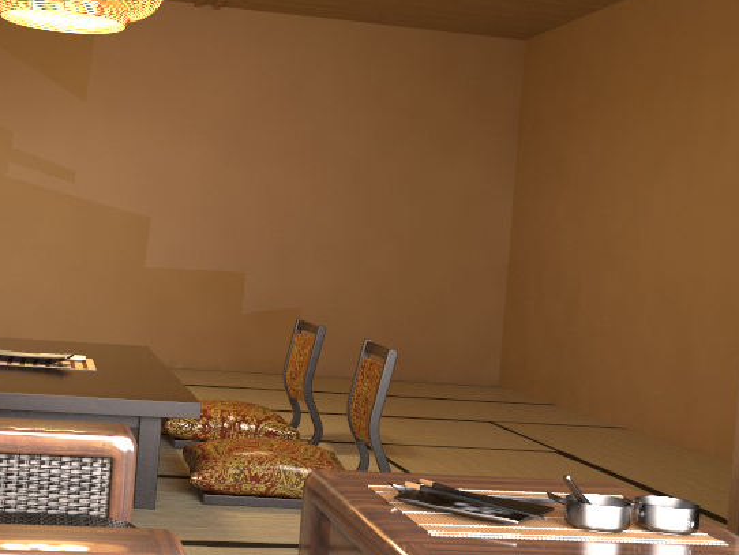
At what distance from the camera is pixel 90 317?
8067mm

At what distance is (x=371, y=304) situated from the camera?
8.58m

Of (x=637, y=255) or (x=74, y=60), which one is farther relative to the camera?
(x=74, y=60)

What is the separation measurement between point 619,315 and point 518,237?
1668mm

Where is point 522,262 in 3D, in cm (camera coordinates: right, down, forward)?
(106, -10, 857)

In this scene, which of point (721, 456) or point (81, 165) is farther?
point (81, 165)

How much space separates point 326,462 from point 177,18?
4.87 m

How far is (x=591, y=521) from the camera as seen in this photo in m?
1.59

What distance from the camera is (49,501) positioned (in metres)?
1.86

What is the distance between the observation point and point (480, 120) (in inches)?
345

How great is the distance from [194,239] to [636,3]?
3.22 metres

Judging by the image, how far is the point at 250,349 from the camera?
8.37 meters

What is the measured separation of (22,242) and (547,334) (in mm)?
3542

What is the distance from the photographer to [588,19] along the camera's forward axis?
25.7 feet

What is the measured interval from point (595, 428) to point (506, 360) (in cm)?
194

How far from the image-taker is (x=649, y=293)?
6821mm

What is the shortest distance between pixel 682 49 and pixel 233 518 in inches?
162

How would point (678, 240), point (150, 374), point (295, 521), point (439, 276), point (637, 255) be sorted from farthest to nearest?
point (439, 276)
point (637, 255)
point (678, 240)
point (150, 374)
point (295, 521)

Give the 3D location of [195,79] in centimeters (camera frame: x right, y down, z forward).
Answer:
(-119, -135, 820)

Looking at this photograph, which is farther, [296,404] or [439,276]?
[439,276]

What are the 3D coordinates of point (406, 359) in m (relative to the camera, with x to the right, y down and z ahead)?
(0.26, 0.58, 8.66)

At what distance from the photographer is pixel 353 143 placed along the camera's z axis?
8.51 meters

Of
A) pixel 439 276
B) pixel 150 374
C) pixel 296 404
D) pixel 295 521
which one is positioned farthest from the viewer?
pixel 439 276
